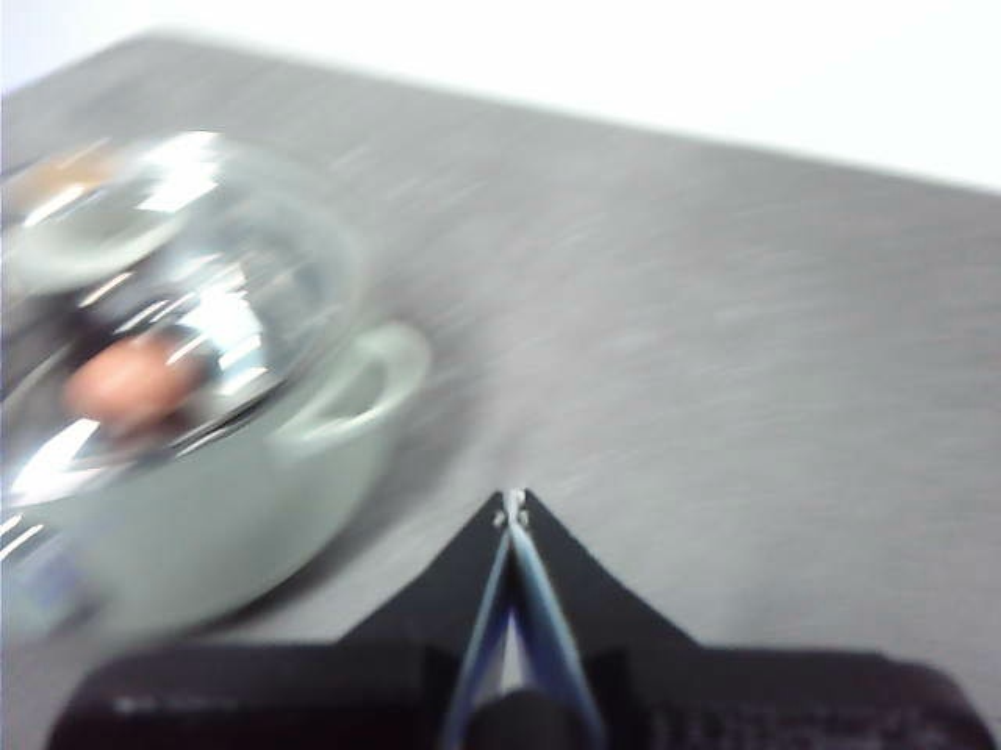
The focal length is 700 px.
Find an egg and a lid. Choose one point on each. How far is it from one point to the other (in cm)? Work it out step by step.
Egg: at (130, 386), depth ≈ 37.1 cm
Lid: at (182, 274), depth ≈ 43.3 cm
Difference across the image ≈ 6.8 cm
Depth difference = 43.3 - 37.1 = 6.2 cm
Distance = sqrt(difference across the image^2 + depth difference^2) = sqrt(6.8^2 + 6.2^2) = 9.2 cm
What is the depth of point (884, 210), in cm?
64.6
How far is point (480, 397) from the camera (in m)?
0.48
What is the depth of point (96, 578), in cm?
29.2
